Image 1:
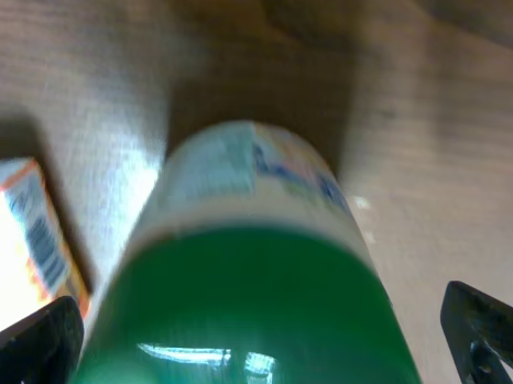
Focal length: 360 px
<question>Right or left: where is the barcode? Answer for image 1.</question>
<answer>left</answer>
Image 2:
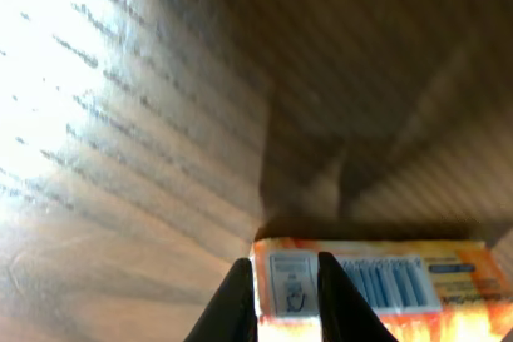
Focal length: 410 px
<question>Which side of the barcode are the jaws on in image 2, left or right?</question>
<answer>left</answer>
